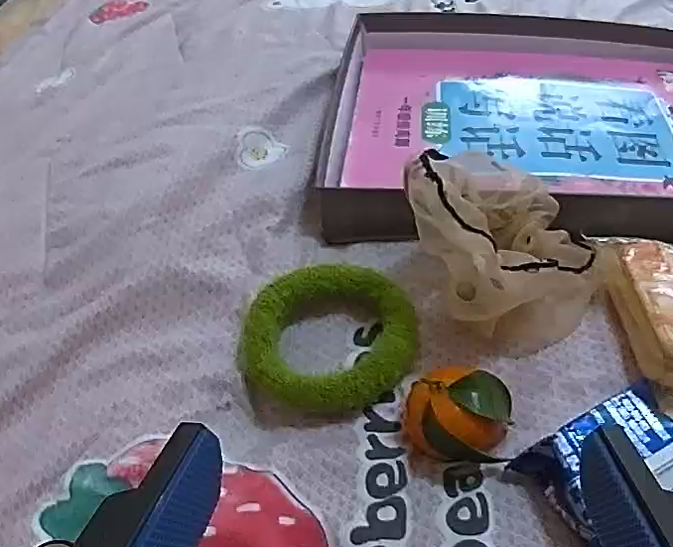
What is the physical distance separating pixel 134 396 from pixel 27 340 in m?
0.075

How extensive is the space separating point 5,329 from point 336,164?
0.210 metres

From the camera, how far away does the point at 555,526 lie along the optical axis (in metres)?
0.196

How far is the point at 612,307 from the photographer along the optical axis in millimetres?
265

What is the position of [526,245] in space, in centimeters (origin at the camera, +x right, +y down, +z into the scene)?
(8.6, -1.3, 27.0)

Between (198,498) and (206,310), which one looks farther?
(206,310)

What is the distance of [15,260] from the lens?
0.326 metres

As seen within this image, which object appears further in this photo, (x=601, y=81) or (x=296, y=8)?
(x=296, y=8)

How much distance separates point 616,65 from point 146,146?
363mm

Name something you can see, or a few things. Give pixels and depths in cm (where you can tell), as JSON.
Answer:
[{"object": "beige scrunchie", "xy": [496, 247]}, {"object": "blue snack pack", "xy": [668, 447], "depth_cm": 18.9}, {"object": "cracker pack", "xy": [670, 322], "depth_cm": 22.3}, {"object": "green ring", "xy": [330, 339]}, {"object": "tangerine", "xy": [454, 413], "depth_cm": 21.8}]

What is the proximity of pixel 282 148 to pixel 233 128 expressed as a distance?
0.146 ft

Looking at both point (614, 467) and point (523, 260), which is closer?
point (614, 467)

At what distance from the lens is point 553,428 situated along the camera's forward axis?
0.230 m

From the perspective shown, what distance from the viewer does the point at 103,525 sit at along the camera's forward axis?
8.4cm

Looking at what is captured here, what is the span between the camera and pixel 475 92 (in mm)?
416

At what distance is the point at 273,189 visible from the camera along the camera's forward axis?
0.350 m

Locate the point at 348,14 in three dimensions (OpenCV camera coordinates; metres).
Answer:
(0.007, -0.233, 0.518)

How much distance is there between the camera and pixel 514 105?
400 mm
